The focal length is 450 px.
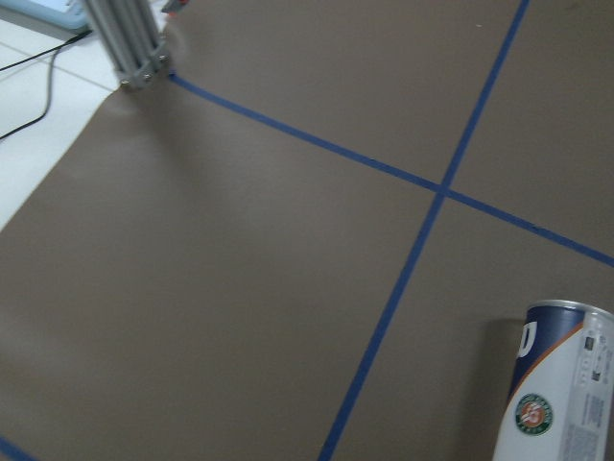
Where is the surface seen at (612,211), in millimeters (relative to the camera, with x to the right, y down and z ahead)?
(319, -21, 463)

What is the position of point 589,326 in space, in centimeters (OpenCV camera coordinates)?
(21.7, 7.2, 34.1)

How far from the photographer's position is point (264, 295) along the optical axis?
0.43m

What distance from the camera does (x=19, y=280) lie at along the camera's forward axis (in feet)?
1.42

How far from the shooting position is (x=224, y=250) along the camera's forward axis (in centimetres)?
44.4

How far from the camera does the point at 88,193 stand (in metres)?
0.47

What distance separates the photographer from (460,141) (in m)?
0.49

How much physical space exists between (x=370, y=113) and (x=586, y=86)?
0.26 metres

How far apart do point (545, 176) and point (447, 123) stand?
0.12m

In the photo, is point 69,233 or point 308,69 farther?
point 308,69

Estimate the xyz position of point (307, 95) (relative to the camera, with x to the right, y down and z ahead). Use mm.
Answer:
(0, -158, 516)

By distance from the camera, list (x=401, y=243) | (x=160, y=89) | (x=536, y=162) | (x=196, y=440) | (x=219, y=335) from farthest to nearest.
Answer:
(x=160, y=89) > (x=536, y=162) > (x=401, y=243) > (x=219, y=335) > (x=196, y=440)

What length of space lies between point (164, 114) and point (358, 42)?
249 mm

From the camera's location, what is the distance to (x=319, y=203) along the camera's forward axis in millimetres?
464

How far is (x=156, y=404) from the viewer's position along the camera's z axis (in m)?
0.39

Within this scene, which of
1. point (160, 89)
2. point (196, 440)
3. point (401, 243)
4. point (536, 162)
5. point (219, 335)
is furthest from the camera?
point (160, 89)

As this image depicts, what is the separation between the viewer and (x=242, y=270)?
437 millimetres

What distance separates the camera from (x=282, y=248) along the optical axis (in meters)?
0.45

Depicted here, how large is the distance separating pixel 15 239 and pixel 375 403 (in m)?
0.39

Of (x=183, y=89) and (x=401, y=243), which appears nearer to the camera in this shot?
(x=401, y=243)

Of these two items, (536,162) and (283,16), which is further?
(283,16)

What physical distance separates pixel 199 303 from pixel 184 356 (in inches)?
1.95

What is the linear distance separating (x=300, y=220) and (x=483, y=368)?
22.1cm
